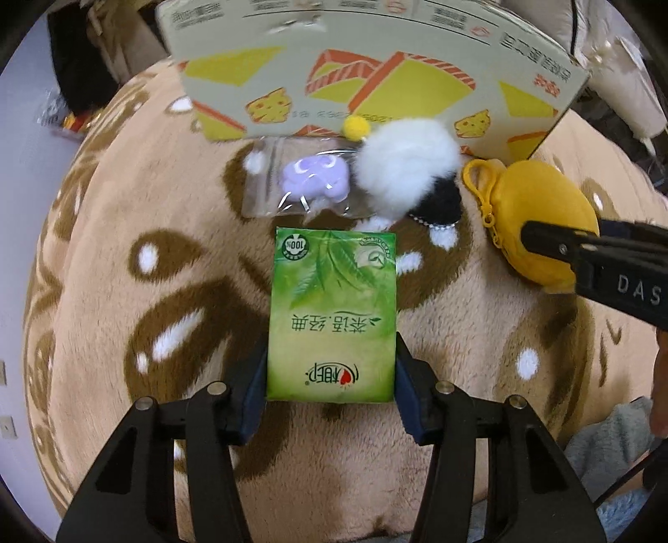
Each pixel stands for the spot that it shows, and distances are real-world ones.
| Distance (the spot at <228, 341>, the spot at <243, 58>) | 14.7 cm |
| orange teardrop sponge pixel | orange teardrop sponge not visible |
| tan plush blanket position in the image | <117, 200> |
